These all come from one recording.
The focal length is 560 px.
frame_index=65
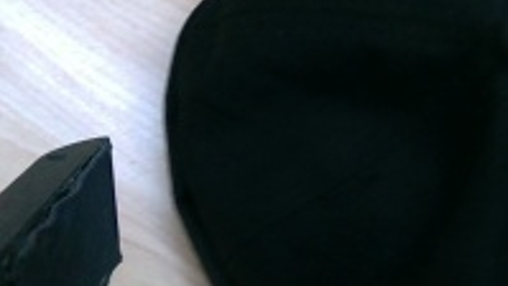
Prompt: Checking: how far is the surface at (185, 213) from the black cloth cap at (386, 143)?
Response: about 8.6 centimeters

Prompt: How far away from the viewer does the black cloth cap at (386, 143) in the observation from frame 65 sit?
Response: about 15.6 centimeters

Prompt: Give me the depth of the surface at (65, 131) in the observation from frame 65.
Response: about 22.5 centimeters

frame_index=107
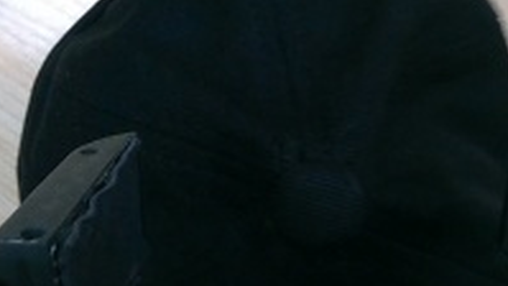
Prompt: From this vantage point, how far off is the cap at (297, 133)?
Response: about 13.8 centimeters

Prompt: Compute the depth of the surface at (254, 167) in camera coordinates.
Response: about 13.5 centimeters

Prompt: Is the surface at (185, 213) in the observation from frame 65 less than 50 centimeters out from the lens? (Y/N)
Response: Y

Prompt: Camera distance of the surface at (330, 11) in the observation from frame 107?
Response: about 13.4 centimeters

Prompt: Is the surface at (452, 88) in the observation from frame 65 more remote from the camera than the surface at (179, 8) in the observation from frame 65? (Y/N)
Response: N

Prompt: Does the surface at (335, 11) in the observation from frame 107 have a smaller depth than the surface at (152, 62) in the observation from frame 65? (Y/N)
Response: Y

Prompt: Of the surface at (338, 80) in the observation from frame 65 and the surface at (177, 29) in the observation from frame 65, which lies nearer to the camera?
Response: the surface at (338, 80) in the observation from frame 65

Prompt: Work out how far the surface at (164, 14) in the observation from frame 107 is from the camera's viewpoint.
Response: about 13.5 centimeters

